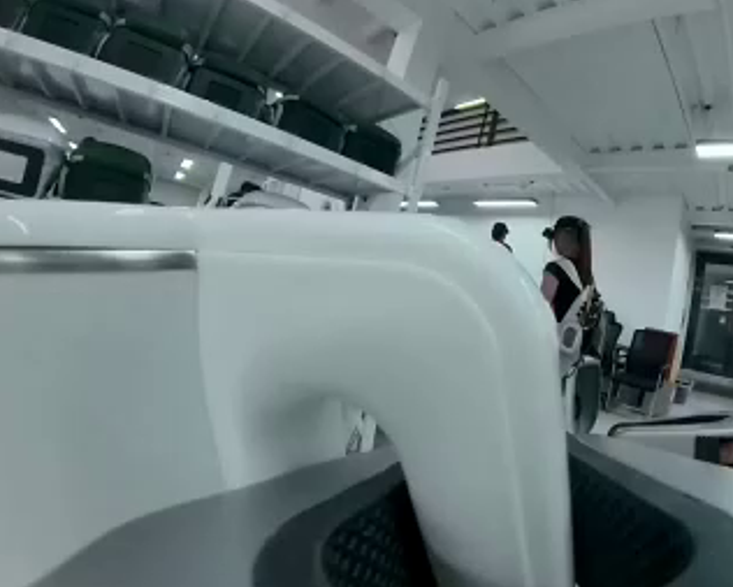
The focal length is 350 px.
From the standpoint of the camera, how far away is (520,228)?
15.837 feet

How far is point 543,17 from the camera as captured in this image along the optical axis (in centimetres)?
161.9

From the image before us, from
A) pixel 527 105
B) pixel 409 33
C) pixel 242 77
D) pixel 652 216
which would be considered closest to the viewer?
pixel 242 77

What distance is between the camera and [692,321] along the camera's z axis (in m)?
3.976

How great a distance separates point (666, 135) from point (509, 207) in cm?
277.6

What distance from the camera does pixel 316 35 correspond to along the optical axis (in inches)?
46.19

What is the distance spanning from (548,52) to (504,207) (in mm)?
3173

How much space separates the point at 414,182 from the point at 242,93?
30.50 inches

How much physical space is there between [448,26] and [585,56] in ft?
3.413

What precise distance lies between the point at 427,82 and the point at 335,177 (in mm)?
1002

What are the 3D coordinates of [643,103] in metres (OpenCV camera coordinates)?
(2.174, -1.605, 1.999)

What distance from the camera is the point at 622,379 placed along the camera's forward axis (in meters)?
3.080

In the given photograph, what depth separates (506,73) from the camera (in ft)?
7.804

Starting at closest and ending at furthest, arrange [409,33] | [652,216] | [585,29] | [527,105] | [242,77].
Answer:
[242,77] < [585,29] < [409,33] < [527,105] < [652,216]

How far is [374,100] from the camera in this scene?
5.381 ft

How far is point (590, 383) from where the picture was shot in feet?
6.029

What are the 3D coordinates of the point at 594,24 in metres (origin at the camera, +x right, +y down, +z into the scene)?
(1.195, -1.590, 1.374)

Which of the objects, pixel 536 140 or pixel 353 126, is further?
pixel 536 140

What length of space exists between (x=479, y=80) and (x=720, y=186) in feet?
10.632

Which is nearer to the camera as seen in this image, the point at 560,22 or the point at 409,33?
the point at 560,22

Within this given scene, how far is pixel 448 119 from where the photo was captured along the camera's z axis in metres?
4.898

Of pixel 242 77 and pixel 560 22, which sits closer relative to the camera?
pixel 242 77

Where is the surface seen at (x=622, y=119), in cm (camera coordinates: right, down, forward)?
(222.5, -161.5, 234.3)
